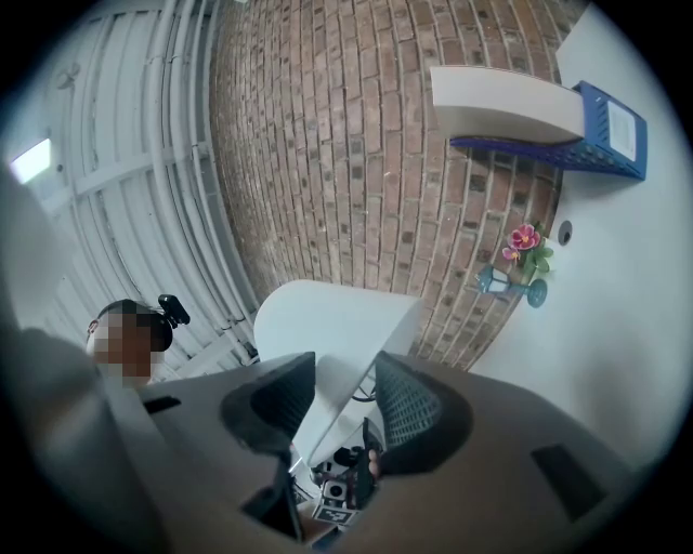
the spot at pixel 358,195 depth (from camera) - 51.2 cm
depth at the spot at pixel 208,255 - 105.6 cm
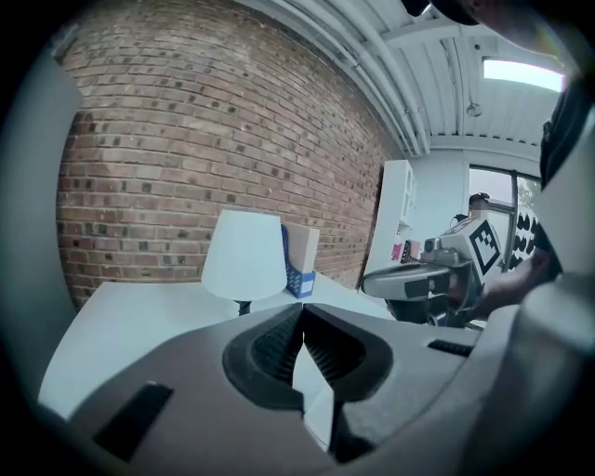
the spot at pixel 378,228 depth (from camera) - 140.1 cm
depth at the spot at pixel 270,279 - 28.6 cm
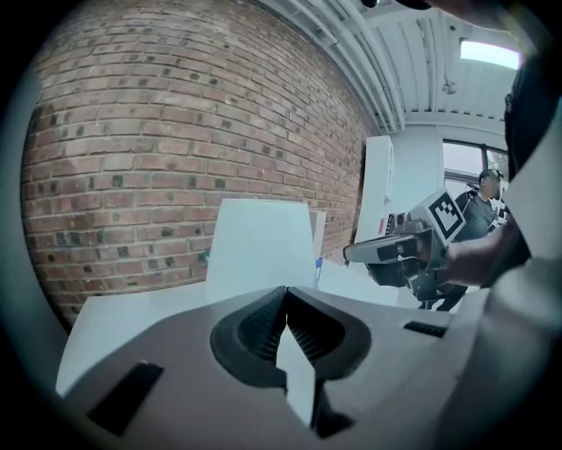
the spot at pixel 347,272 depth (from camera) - 66.5 cm
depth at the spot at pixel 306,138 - 71.3 cm
